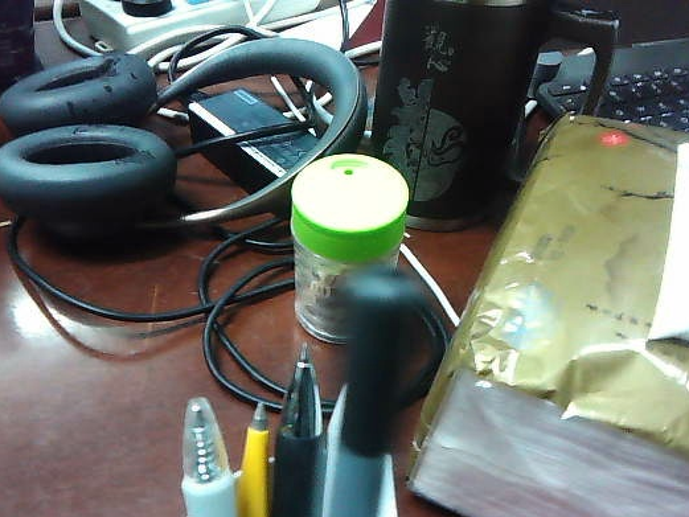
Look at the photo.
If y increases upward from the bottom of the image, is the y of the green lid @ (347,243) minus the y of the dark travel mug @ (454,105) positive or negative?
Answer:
negative
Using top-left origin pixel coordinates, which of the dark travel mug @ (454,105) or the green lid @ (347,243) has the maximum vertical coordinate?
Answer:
the green lid
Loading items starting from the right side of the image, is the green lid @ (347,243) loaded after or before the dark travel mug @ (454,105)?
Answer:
after
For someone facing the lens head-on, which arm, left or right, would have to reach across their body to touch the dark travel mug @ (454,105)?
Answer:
right
